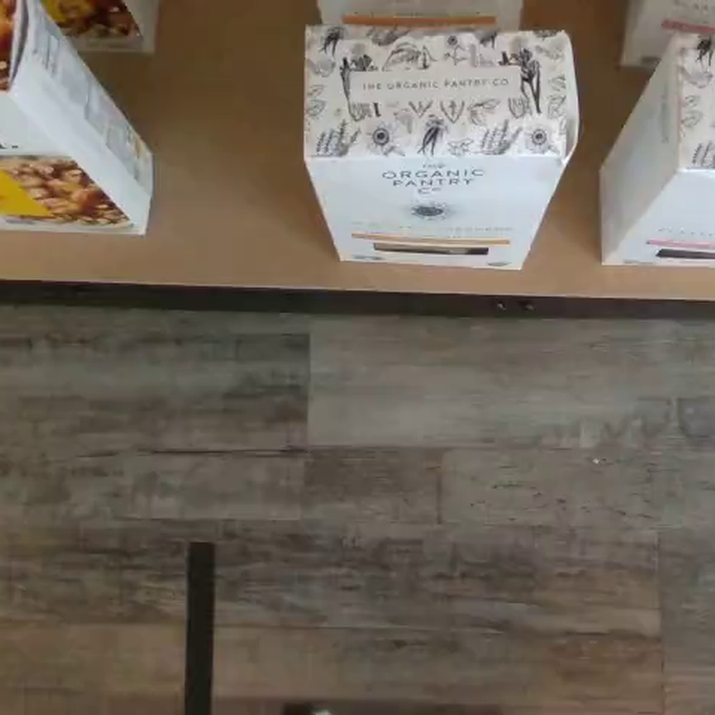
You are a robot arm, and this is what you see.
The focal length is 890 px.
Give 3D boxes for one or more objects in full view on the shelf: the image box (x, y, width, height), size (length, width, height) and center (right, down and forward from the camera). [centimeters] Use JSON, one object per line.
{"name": "white patterned box", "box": [304, 27, 275, 243], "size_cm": [12.3, 6.4, 19.3], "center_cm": [4.4, -10.1, 49.7]}

